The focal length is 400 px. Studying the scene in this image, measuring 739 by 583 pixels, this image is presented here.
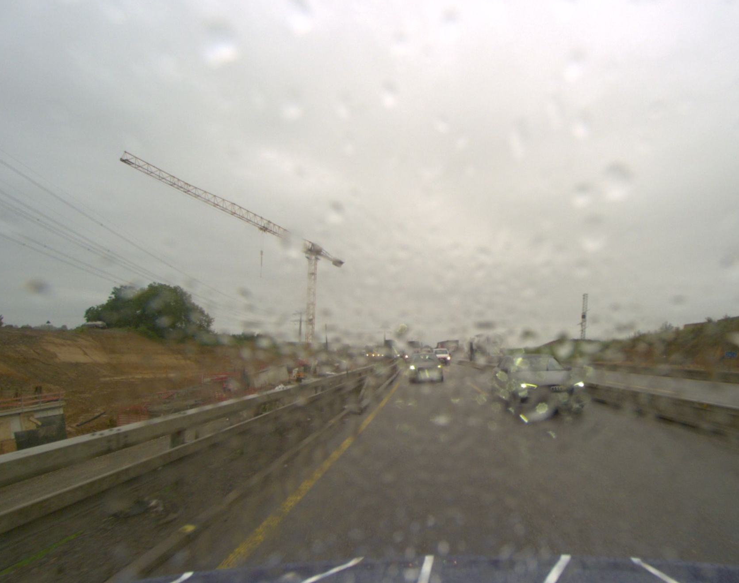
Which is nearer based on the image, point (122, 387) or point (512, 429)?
point (512, 429)

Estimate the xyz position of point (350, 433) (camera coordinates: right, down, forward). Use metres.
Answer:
(-0.32, 2.97, 8.25)

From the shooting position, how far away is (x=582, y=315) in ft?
232

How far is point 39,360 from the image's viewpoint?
2817 inches

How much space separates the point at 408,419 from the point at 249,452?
204 inches

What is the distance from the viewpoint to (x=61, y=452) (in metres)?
43.0

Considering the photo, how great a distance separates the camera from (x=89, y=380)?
75.2m

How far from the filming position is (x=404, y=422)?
9174mm

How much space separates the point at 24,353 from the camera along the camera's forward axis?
70.3 m

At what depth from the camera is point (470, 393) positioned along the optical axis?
47.5ft

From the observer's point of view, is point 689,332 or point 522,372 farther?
point 689,332

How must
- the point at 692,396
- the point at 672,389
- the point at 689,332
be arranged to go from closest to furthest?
the point at 692,396 < the point at 672,389 < the point at 689,332

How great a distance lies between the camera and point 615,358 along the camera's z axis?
3545 cm

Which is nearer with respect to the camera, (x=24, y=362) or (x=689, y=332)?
(x=689, y=332)

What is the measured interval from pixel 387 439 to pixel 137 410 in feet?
217

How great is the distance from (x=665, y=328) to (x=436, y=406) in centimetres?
3550

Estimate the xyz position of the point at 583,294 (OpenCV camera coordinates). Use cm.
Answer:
(4094, 33, 7153)

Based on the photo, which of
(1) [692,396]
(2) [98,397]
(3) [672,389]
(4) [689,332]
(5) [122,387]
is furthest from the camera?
(5) [122,387]

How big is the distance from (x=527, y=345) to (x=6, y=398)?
71.3m

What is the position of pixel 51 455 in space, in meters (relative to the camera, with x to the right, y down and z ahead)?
(-29.92, 16.08, 42.11)

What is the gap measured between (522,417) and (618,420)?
2.15 meters

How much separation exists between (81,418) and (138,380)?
824 inches

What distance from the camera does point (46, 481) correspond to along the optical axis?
9.35 ft
